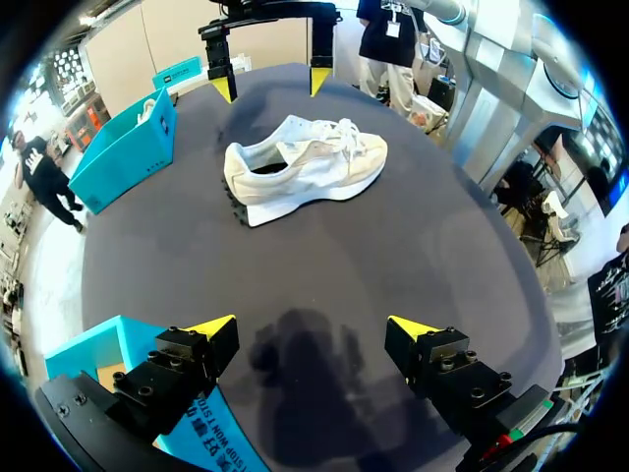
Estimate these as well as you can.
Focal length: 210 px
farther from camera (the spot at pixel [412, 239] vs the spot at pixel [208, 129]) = the spot at pixel [208, 129]
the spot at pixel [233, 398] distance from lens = 8 inches
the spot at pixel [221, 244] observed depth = 12 inches
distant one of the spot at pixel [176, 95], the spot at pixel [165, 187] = the spot at pixel [176, 95]
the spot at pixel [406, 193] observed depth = 14 inches
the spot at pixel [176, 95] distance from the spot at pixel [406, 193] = 42 inches
